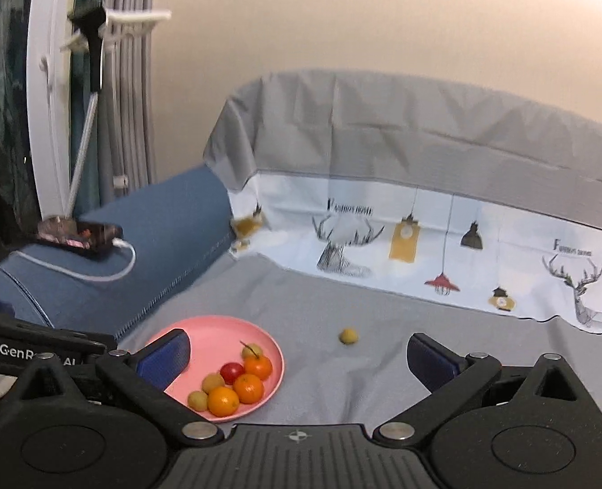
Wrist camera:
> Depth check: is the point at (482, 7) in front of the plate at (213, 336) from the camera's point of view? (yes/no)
no
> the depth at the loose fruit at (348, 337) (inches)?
approximately 20.1 in
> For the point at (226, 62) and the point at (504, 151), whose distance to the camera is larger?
the point at (226, 62)
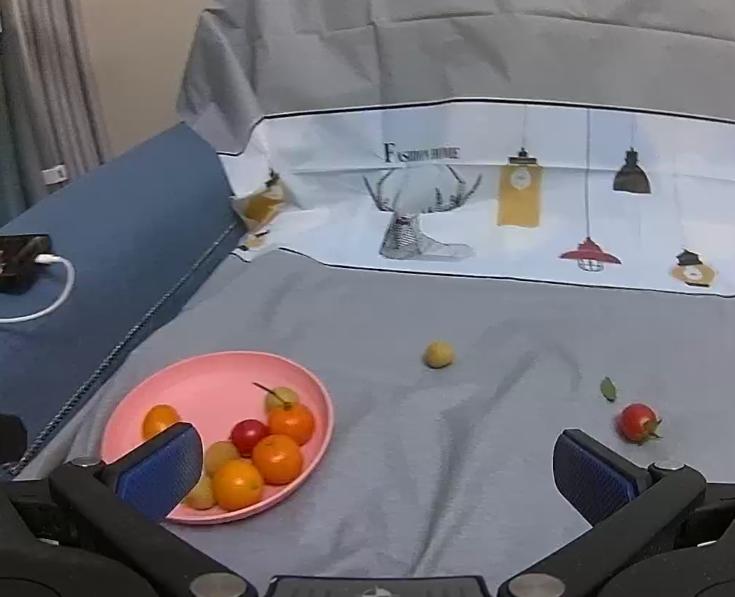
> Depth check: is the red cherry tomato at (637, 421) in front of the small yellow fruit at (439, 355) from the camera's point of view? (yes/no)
yes
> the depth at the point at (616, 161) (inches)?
approximately 27.7 in
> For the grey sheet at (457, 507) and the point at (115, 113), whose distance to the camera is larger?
the point at (115, 113)
